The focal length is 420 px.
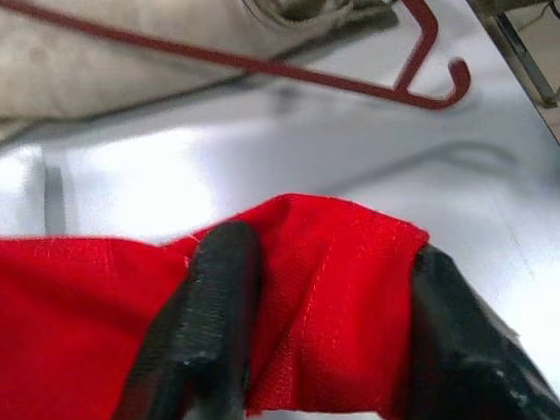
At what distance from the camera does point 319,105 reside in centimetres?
25.1

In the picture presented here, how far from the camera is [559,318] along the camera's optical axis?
0.165 metres

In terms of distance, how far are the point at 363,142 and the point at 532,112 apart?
0.086 m

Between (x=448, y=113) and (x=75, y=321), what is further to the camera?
(x=448, y=113)

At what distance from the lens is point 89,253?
0.099m

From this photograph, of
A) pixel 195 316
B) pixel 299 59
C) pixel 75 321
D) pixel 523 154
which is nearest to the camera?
pixel 195 316

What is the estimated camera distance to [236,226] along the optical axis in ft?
0.291

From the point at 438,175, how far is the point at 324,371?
0.538 ft

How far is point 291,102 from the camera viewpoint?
25.8 centimetres

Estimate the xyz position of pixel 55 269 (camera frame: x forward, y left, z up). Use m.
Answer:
(0.096, 0.052, -0.014)

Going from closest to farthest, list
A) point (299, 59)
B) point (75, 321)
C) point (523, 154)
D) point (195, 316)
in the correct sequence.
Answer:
point (195, 316) < point (75, 321) < point (523, 154) < point (299, 59)

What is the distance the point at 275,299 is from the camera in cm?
8.3

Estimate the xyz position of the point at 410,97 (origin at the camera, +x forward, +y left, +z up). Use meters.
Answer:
(0.235, -0.073, 0.063)

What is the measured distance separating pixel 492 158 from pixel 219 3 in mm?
167

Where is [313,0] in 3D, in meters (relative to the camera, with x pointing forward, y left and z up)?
(0.249, -0.020, 0.124)

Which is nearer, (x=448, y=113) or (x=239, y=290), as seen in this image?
(x=239, y=290)

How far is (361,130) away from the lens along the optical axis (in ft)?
0.768

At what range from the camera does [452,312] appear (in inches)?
2.55

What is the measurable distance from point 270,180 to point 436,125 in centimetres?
9.4

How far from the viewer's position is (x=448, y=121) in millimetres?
223

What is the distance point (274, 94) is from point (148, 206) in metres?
0.104

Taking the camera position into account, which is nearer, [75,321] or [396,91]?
[75,321]

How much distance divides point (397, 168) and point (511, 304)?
82 millimetres
